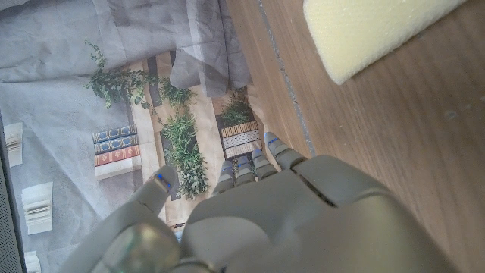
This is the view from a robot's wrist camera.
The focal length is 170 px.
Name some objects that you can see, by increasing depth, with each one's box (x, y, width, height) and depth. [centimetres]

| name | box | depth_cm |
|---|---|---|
| yellow sponge cloth | [304, 0, 161, 84] | 11.9 |
| crumpled printed gray sheet | [0, 0, 250, 273] | 59.1 |

